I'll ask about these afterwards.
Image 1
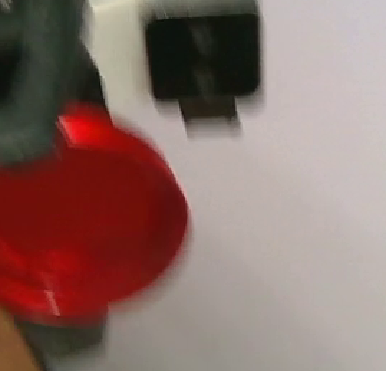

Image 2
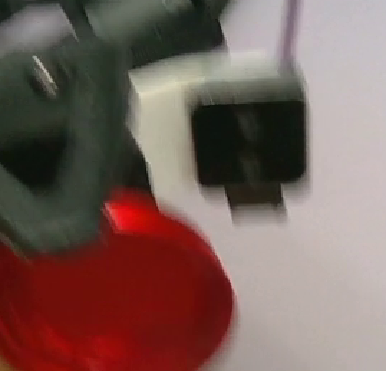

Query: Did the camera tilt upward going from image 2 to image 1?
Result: no
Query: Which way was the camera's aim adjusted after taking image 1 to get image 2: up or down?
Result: up
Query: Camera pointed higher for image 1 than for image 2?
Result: no
